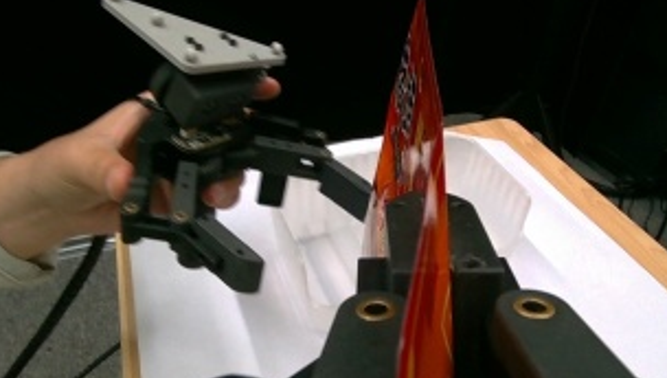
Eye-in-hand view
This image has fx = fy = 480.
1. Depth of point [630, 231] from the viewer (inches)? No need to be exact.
21 inches
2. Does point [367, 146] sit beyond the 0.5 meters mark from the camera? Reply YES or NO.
YES
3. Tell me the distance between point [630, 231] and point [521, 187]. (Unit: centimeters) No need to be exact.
22 centimeters
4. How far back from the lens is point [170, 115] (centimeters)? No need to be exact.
28 centimeters
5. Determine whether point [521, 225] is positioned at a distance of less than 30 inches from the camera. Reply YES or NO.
YES
